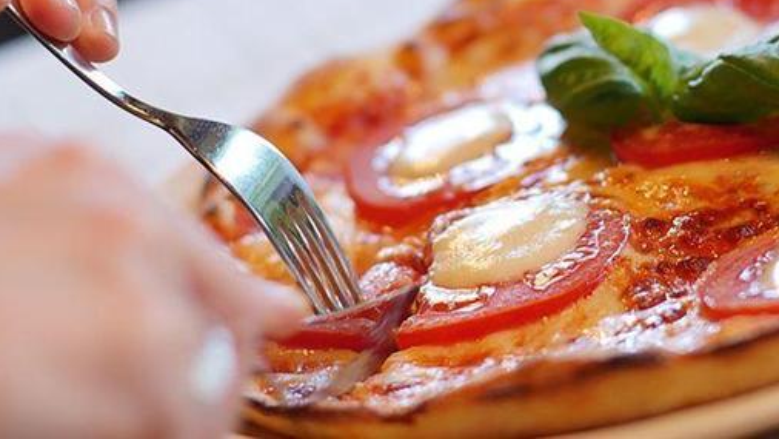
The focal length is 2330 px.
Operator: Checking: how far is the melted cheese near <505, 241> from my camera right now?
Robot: 538 mm
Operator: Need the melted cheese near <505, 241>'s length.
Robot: 39 mm
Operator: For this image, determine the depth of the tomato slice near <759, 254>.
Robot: 506 mm
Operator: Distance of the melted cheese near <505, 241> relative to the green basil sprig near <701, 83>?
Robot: 61 mm
